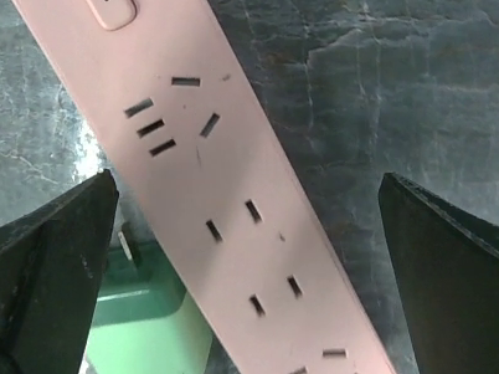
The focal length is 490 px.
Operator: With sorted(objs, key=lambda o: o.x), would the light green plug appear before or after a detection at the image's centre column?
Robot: Before.
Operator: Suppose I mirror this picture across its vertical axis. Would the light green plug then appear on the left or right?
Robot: Right.
